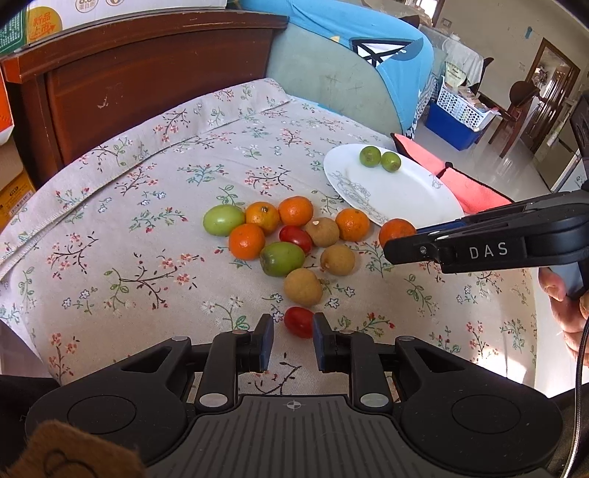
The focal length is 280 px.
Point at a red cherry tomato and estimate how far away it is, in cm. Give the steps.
Position in the image: (298, 322)
Edge pixels: (297, 336), (298, 306)
Apparent size = √((298 - 297)² + (336 - 306)²) = 30 px
True size ≈ 2.1 cm
Distance = focal length · true size / apparent size = 280 · 2.1 / 30 = 19.6 cm
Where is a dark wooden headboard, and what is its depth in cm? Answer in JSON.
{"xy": [147, 85], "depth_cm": 26.6}
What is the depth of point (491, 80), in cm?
217.3
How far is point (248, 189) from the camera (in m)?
0.285
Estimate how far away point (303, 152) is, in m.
0.362
